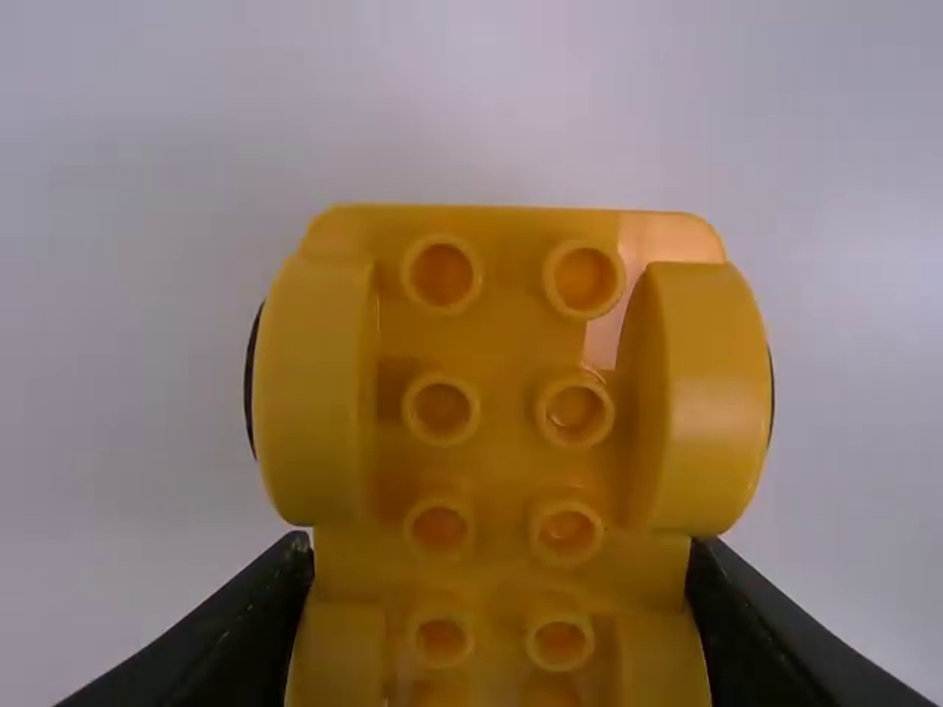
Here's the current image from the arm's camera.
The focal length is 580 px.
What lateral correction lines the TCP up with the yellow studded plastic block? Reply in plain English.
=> My estimate is 0.2 cm right.
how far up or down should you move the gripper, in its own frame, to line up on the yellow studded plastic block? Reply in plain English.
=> Roughly 2.7 cm up.
